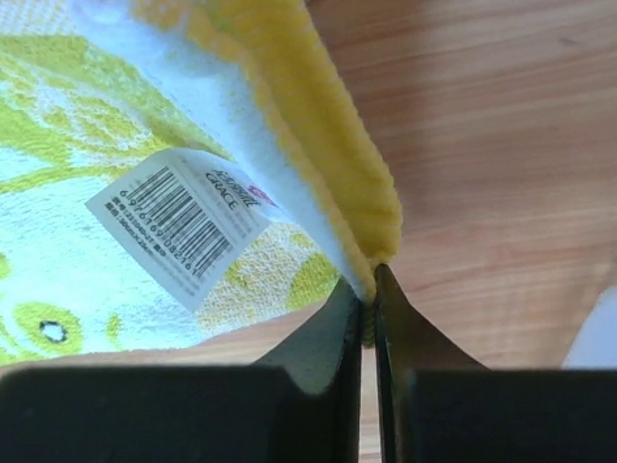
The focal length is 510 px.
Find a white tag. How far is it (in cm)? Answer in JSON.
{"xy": [186, 212], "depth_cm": 13.6}
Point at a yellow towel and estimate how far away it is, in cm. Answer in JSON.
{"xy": [133, 29], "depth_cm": 9.4}
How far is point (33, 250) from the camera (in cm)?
15.0
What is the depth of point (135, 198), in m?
0.130
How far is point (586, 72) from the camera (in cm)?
11.9
